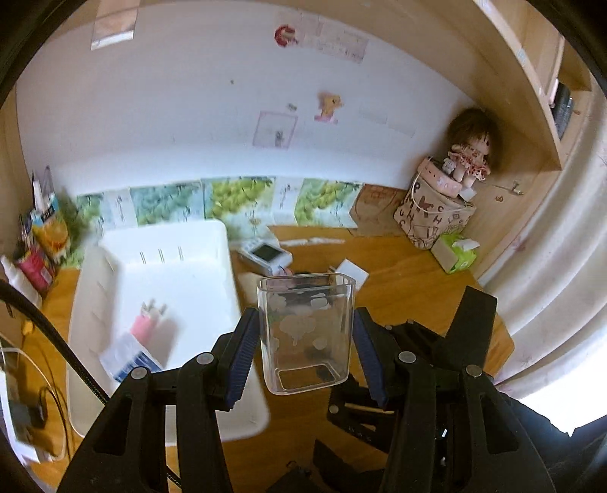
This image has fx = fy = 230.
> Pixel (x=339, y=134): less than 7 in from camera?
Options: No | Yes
No
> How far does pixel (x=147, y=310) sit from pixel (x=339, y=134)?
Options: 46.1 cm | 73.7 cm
46.1 cm
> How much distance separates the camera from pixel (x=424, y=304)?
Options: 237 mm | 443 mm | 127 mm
443 mm
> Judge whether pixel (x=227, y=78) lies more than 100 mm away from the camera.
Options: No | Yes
Yes
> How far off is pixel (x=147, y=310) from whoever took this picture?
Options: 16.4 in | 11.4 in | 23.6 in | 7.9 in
11.4 in
